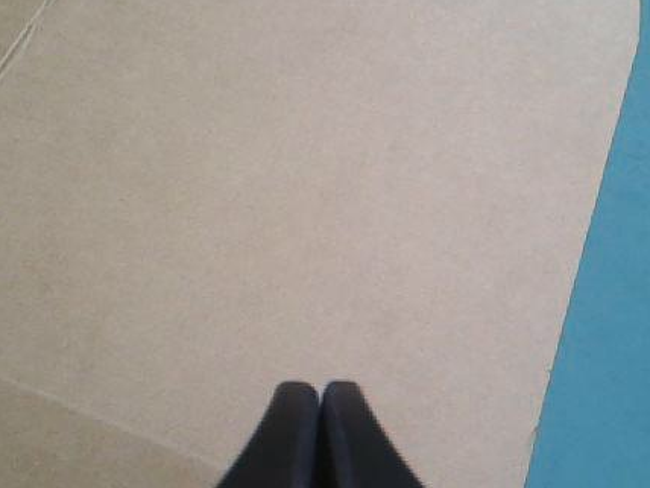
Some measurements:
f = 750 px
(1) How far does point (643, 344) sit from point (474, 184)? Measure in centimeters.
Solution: ~10.0 cm.
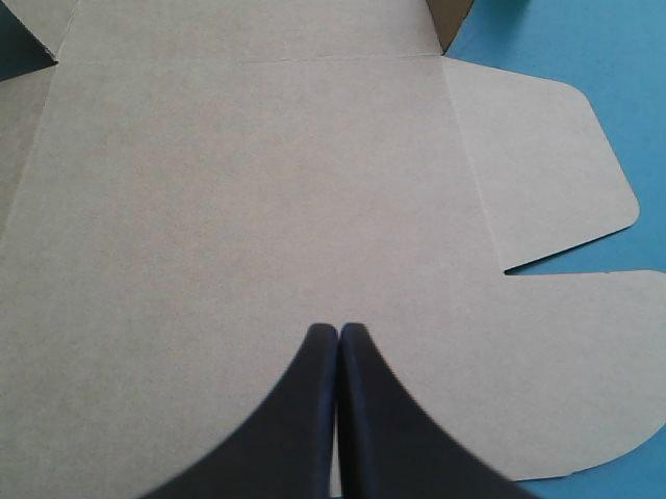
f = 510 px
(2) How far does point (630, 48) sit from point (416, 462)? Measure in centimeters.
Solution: ~43.3 cm.
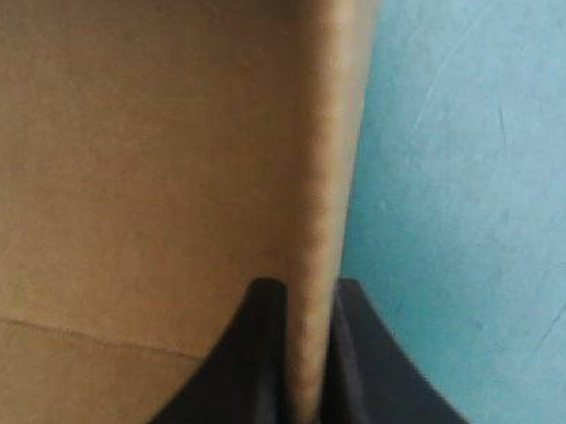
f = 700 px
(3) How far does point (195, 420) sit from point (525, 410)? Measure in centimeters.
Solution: ~17.4 cm.
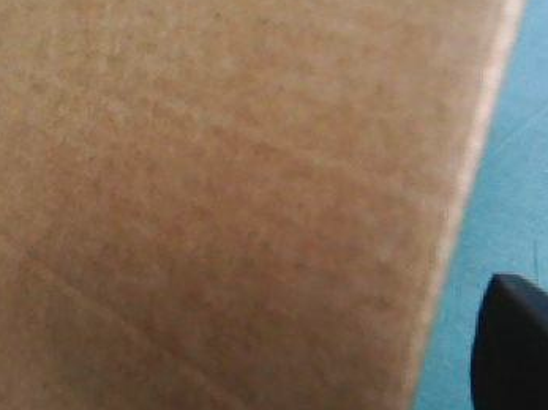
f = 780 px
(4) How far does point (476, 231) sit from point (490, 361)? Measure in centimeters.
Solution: ~9.2 cm.
